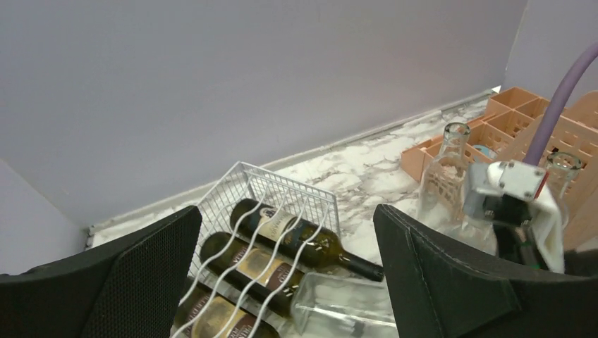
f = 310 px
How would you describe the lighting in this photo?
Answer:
The lighting is soft and even, with no harsh shadows.
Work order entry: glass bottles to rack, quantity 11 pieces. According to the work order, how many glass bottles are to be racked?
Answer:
The work order calls for 11 pieces to be racked.
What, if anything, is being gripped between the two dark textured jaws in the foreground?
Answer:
nothing, jaws open
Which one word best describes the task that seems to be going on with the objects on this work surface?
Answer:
Sorting
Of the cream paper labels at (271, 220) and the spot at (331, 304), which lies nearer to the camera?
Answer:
The spot at (331, 304)
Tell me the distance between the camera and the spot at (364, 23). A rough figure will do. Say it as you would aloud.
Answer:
Sixty-four centimetres
